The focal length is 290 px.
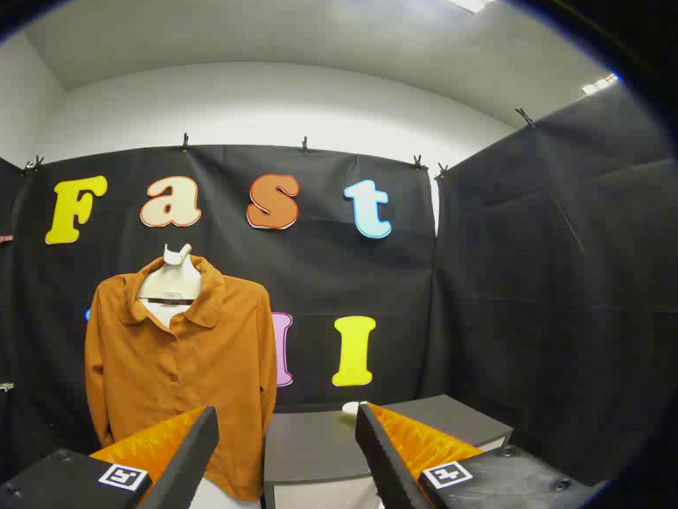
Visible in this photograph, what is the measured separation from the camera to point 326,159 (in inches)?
45.62

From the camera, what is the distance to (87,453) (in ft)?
1.654

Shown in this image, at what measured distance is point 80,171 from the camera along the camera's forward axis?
80.4 centimetres

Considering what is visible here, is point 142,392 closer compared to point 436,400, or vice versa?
point 142,392

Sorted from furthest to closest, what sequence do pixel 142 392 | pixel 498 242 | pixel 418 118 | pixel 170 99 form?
pixel 418 118 → pixel 170 99 → pixel 498 242 → pixel 142 392

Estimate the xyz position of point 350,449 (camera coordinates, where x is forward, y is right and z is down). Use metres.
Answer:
(0.438, 0.042, 0.431)

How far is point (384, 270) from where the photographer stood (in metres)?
1.115

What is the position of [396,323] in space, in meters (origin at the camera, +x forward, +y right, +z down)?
(1.080, 0.233, 0.302)

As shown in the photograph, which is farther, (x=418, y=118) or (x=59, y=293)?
(x=418, y=118)

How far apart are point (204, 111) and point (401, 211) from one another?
102.5 cm

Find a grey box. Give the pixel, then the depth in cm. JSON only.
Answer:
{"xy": [315, 487], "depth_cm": 31.2}

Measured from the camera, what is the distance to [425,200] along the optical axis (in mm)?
1255

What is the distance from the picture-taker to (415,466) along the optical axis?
75mm

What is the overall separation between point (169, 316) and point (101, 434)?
15.54 inches

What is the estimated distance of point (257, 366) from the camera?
50.6 centimetres

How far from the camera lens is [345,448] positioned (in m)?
0.439

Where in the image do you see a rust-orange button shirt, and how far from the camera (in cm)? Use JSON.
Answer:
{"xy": [178, 374], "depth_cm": 45.2}

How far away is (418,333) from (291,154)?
38.62 inches

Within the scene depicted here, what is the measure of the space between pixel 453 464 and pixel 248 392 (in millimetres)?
521
